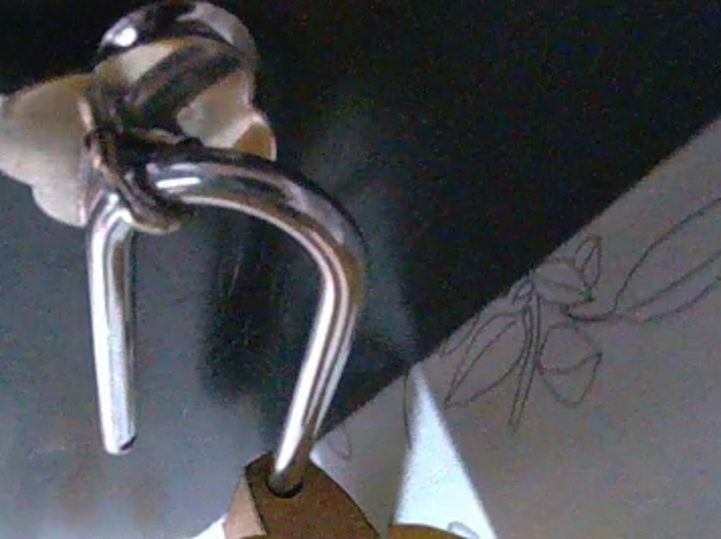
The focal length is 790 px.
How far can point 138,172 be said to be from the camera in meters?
0.066

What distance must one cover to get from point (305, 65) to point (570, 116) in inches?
1.18

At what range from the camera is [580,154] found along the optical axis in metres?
0.089

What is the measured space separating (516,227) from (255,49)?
0.137 feet

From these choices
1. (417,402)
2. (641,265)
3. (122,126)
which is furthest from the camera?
(417,402)

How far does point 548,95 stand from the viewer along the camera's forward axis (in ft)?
0.271

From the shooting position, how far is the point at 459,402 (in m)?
0.109

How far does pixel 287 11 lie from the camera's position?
0.224ft

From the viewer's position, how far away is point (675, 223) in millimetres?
87

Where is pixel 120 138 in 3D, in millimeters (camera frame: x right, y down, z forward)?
(-20, -11, 65)

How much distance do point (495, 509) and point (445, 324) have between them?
2.6 cm

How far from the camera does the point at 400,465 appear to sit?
4.62 inches

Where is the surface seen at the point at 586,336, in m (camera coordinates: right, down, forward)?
(0.027, 0.008, 0.094)

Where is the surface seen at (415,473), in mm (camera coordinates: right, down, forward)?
(8, 30, 115)

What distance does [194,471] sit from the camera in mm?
131

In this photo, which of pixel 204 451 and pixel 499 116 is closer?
pixel 499 116

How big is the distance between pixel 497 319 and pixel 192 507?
0.071 metres

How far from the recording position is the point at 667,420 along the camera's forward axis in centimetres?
8.5

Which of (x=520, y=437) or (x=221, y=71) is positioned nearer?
(x=221, y=71)

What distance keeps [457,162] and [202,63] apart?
0.033 meters

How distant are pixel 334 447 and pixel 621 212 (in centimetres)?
6.3

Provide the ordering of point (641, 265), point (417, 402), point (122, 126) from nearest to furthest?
1. point (122, 126)
2. point (641, 265)
3. point (417, 402)

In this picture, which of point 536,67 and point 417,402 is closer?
point 536,67
